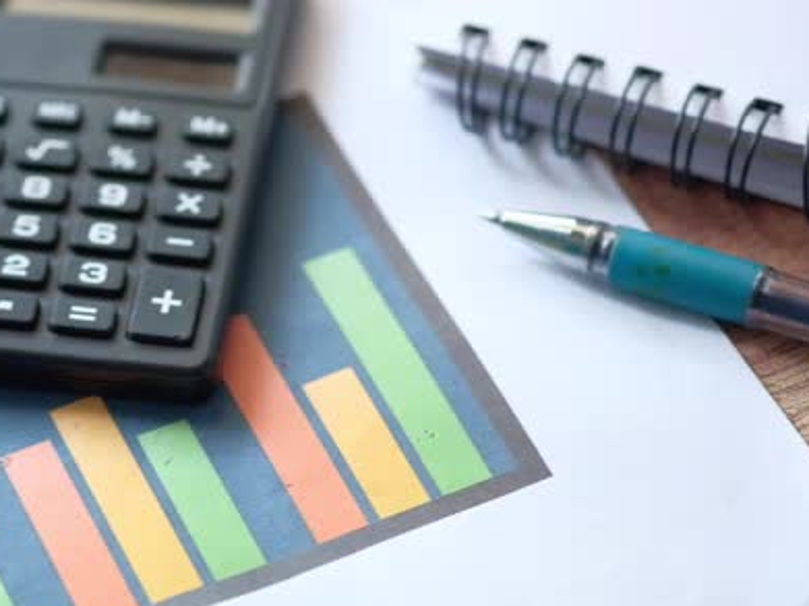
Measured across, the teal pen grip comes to 12mm.
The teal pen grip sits 452mm from the camera.
